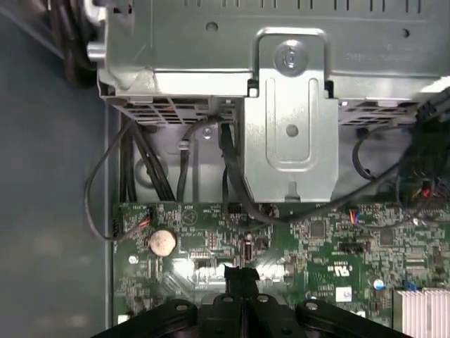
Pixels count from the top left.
**Question:** Tell me the distance between the camera and the coin battery near (162,243). In millimetres, please. Answer in JSON.
**Answer:** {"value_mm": 216}

**Question:** Width across the coin battery near (162,243), please. In millimetres, please. Answer in JSON.
**Answer:** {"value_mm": 21}

